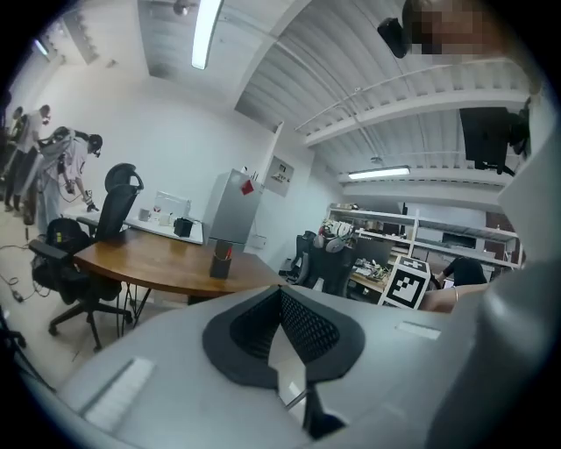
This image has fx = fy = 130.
**Question:** please estimate depth for the point at (364,198)
**Answer:** The camera is 3.49 m from the point at (364,198).

**Question:** please estimate depth for the point at (368,244)
**Answer:** The camera is 2.07 m from the point at (368,244).

**Question:** please estimate depth for the point at (390,188)
**Answer:** The camera is 2.74 m from the point at (390,188).

